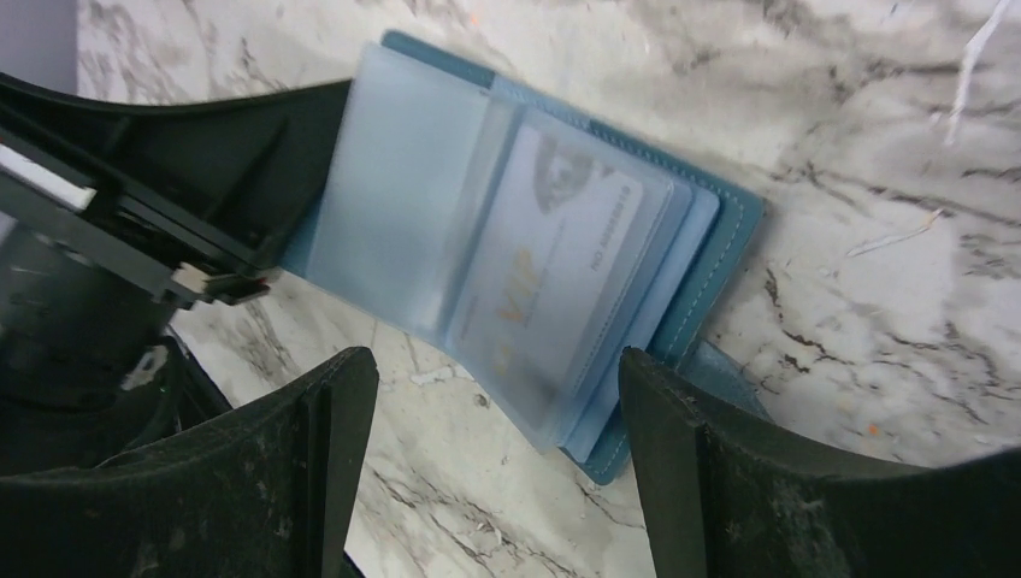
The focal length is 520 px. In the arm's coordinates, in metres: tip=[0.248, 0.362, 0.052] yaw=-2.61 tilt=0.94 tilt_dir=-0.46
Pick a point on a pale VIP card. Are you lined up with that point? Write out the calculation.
Pale VIP card: pixel (568, 199)
Going straight down, the gripper lands at: (546, 341)
Offset right in the picture: about 0.009 m
Offset up in the picture: about 0.045 m
Picture right, in the arm's axes = (cos(yaw), sin(yaw)) = (cos(-2.61), sin(-2.61)) = (-0.862, -0.507)
Picture up, in the arm's axes = (-sin(yaw), cos(yaw)) = (0.507, -0.862)
Move = offset right * picture right + offset up * picture up = 0.009 * (-0.862, -0.507) + 0.045 * (0.507, -0.862) = (0.015, -0.043) m
New position = tip + move = (0.248, 0.362) + (0.015, -0.043) = (0.263, 0.319) m
Length of the move = sqrt(0.015^2 + (-0.043)^2) = 0.046 m
Lined up (within 0.02 m)? 0.046 >= 0.02, so no
